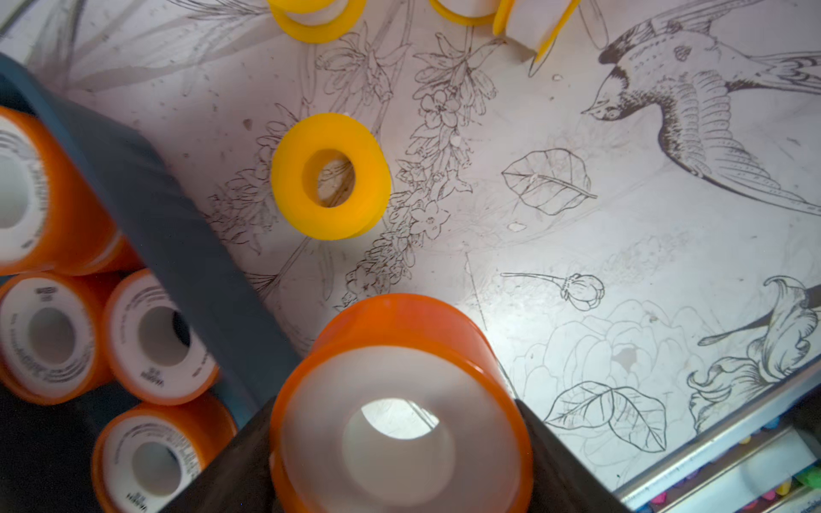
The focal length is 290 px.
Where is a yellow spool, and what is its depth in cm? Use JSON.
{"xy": [323, 136], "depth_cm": 13.9}
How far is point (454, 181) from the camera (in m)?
0.159
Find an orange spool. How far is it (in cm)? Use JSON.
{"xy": [155, 447], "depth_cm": 16.4}
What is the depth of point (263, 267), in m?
0.171
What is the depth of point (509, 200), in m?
0.157
